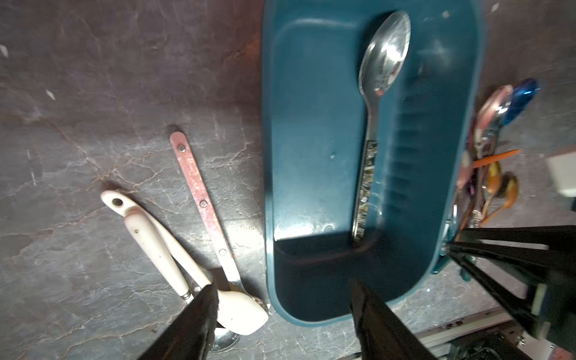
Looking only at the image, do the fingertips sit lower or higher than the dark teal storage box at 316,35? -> The fingertips are lower in the image.
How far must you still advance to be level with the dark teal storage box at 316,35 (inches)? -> The dark teal storage box at 316,35 is 5.6 in ahead.
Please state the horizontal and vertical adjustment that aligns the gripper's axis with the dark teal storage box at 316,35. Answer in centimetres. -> In the end effector's frame, pointing the fingers straight at the dark teal storage box at 316,35 calls for a shift of 2.7 cm right and 11.2 cm up.
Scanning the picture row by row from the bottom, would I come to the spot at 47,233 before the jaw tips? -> No.
